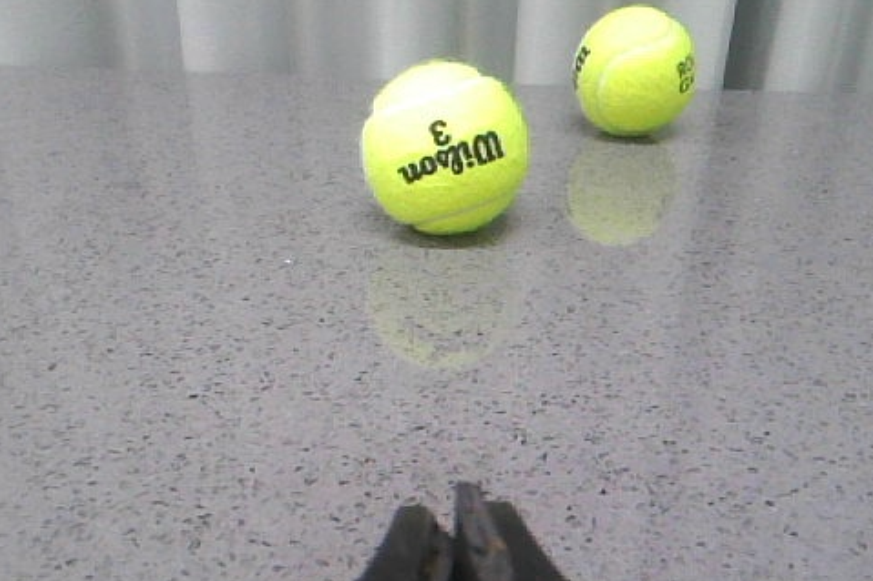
the tennis ball located at (445,135) range from camera - 13 inches
breadth of the tennis ball located at (445,135) - 3 inches
